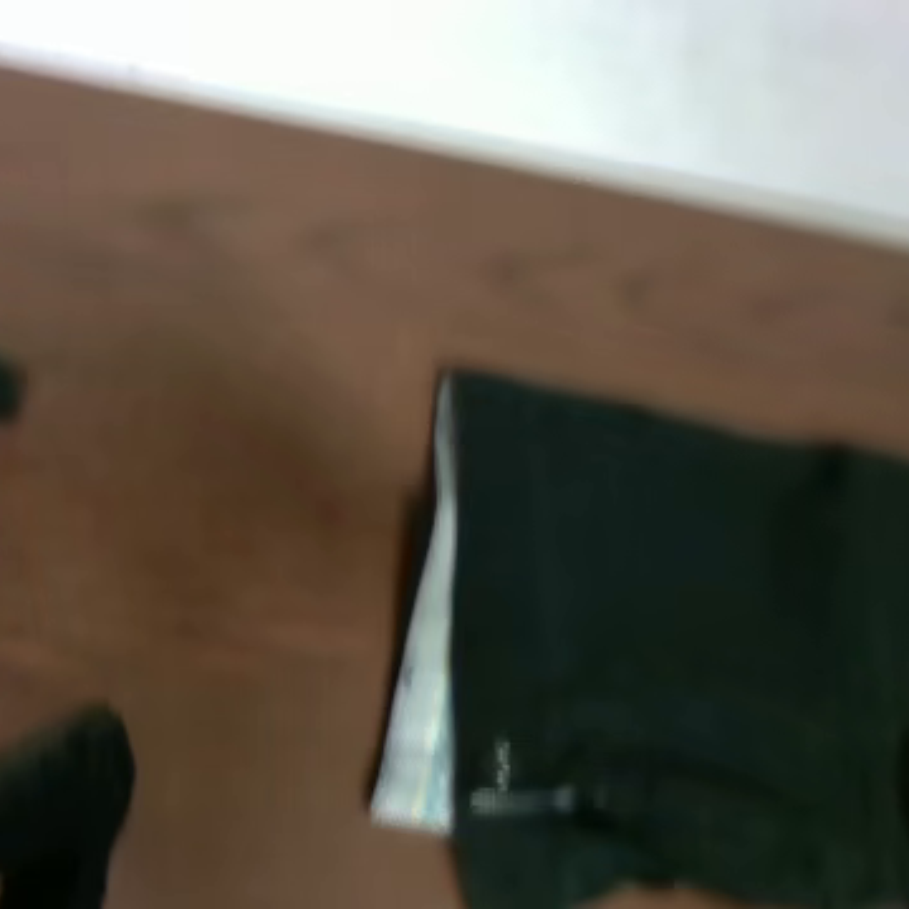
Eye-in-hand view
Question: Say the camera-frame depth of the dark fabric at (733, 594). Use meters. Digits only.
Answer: 0.442

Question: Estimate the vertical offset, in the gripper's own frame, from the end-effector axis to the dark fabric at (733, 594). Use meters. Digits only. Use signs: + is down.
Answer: 0.189

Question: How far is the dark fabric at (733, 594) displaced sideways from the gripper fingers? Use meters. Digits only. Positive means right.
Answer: 0.115

